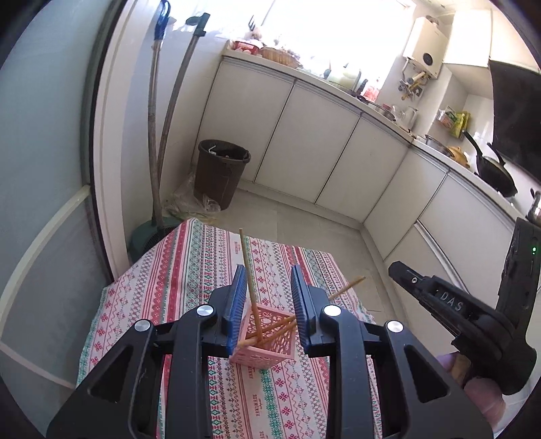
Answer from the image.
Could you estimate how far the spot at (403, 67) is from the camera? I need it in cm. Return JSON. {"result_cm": 110.4}
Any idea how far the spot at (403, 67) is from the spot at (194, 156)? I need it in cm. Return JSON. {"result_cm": 178.7}
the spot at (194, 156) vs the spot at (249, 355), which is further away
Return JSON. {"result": "spot at (194, 156)"}
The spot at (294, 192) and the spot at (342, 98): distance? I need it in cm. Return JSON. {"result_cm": 63.5}
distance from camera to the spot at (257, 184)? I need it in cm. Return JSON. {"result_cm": 124.0}
